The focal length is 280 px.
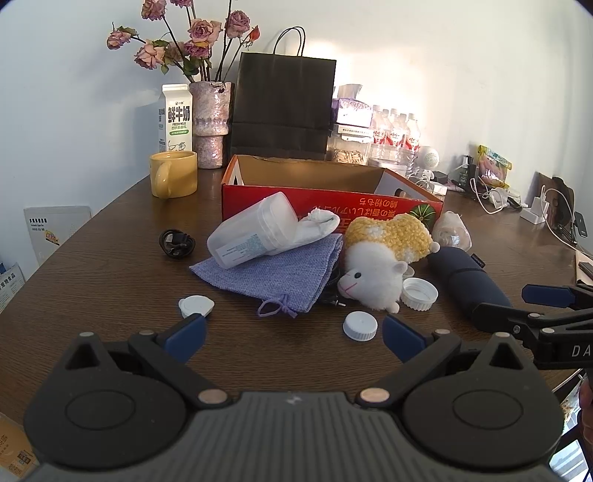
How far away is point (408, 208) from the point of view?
0.376m

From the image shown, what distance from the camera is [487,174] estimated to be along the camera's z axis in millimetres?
851

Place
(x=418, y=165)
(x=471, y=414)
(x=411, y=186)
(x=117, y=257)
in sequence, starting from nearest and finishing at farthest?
(x=471, y=414) < (x=117, y=257) < (x=411, y=186) < (x=418, y=165)

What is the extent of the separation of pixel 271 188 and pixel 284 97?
17.14 inches

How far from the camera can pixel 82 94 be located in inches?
24.45

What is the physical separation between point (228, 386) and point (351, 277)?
145 mm

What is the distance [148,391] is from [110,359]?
24 millimetres

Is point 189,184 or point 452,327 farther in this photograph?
point 189,184

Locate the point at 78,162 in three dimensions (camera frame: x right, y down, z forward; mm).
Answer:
(-770, -303, 730)

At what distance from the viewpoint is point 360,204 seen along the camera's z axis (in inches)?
14.28

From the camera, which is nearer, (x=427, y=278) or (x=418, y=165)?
(x=427, y=278)

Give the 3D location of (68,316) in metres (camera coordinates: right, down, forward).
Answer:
(-0.216, 0.065, 0.193)

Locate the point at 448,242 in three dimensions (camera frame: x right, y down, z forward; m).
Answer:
(0.221, -0.007, 0.355)

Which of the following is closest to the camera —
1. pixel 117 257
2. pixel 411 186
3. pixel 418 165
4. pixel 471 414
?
pixel 471 414

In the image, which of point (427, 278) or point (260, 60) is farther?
point (260, 60)

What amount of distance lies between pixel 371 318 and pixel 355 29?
33.08 inches

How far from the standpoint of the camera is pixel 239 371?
0.184 meters

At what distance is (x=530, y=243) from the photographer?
19.61 inches

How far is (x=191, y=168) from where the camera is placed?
1.601 feet

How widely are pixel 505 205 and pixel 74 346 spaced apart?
104.4 centimetres

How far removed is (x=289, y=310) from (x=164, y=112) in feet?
1.948

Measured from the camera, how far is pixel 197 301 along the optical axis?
227 millimetres

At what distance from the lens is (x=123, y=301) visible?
0.228 m
